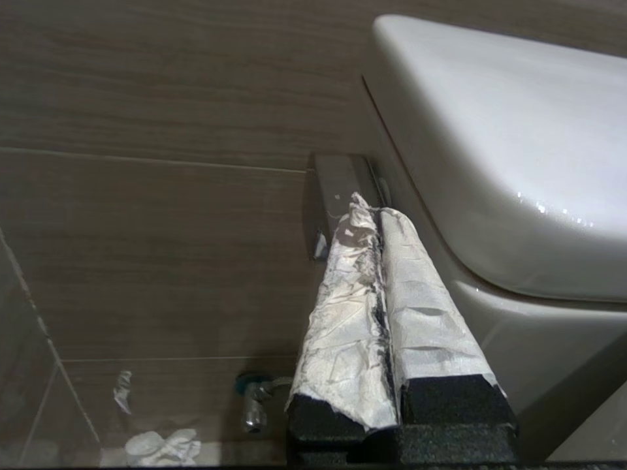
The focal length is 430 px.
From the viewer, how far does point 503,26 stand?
326 millimetres

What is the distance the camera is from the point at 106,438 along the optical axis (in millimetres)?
697

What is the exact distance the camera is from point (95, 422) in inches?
25.97

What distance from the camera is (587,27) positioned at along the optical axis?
1.076 ft

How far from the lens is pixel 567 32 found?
33.0 cm
